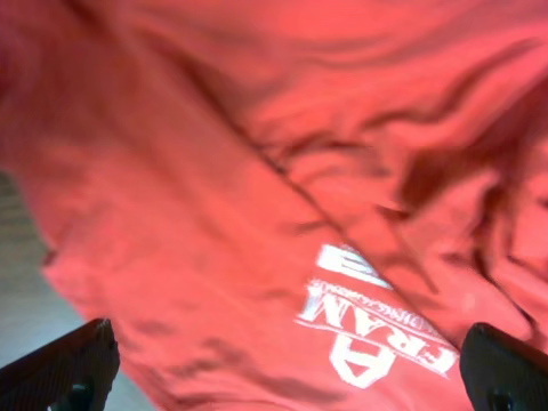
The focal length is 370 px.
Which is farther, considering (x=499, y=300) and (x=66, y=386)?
(x=499, y=300)

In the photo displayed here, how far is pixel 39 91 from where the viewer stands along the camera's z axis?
28.2 centimetres

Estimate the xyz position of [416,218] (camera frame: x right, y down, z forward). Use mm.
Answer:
(91, 8, 233)

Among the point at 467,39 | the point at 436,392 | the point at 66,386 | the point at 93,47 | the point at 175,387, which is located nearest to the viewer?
the point at 66,386

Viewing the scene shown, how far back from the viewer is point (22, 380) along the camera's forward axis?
6.5 cm

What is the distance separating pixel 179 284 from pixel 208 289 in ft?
0.07

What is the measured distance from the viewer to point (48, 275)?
0.30 meters

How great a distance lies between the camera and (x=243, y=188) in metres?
0.26

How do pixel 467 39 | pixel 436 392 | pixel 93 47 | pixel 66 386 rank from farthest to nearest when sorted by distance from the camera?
1. pixel 93 47
2. pixel 436 392
3. pixel 467 39
4. pixel 66 386

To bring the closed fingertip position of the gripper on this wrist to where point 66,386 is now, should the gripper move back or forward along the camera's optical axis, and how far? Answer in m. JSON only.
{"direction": "back", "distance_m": 0.018}

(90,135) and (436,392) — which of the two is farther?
(90,135)

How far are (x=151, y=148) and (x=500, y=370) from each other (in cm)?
24.7

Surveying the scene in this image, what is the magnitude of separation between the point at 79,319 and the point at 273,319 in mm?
161

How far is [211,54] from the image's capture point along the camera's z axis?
9.81 inches

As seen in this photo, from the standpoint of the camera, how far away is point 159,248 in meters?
0.28

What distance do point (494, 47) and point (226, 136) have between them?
0.568ft

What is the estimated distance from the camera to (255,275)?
0.861 ft

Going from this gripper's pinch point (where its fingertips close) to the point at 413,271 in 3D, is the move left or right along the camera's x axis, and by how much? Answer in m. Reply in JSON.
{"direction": "right", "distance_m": 0.087}

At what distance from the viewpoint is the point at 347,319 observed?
0.25m

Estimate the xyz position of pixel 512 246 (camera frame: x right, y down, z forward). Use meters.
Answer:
(0.147, 0.025, 0.221)

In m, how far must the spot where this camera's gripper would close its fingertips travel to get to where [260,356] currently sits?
0.19

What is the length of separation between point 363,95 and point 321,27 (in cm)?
5.0

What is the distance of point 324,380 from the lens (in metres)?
0.26

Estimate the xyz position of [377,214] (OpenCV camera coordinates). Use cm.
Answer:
(6.7, 0.6, 23.8)

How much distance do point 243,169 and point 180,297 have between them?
0.352 ft

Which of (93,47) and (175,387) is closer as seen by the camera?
(93,47)

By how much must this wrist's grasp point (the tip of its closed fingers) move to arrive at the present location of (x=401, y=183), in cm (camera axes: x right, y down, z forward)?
(7.7, -4.9, 13.7)
